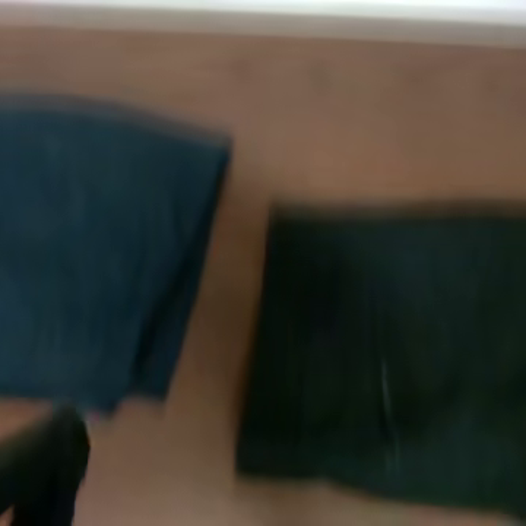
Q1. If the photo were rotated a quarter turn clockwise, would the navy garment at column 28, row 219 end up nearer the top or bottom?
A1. top

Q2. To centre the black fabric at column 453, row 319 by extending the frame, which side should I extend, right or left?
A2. right

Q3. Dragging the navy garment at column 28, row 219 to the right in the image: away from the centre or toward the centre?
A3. toward the centre

